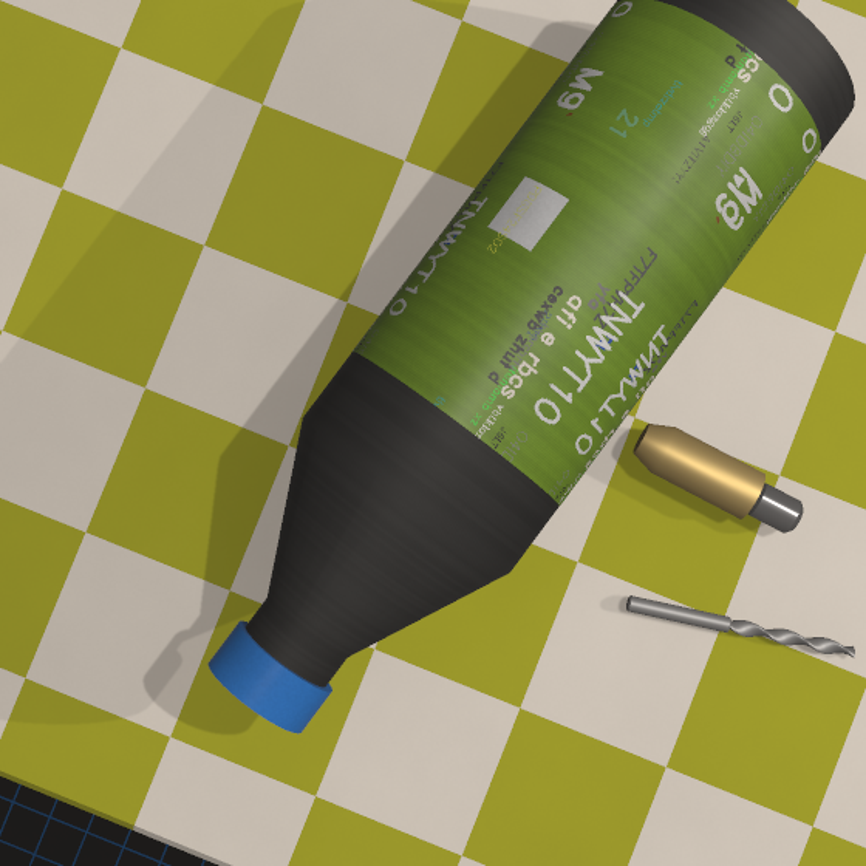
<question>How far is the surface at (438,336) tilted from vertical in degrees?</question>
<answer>62°.</answer>
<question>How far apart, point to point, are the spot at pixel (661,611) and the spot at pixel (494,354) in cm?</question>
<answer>10.3 cm.</answer>
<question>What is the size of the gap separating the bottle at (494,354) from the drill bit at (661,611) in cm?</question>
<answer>4.0 cm.</answer>
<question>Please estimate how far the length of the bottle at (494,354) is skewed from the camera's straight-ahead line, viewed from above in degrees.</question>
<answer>37°.</answer>
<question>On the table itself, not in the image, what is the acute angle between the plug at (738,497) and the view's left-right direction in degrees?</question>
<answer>28°.</answer>
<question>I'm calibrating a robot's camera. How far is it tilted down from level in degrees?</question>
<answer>87°.</answer>
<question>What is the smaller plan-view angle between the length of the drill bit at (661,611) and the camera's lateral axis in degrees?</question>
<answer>12°.</answer>
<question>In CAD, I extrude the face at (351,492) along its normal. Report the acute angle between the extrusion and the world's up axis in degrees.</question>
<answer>32°.</answer>
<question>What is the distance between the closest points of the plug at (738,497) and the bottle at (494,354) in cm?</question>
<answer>1.4 cm.</answer>
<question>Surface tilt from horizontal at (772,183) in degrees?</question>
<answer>54°.</answer>
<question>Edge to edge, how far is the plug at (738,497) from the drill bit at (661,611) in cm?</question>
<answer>2.7 cm.</answer>
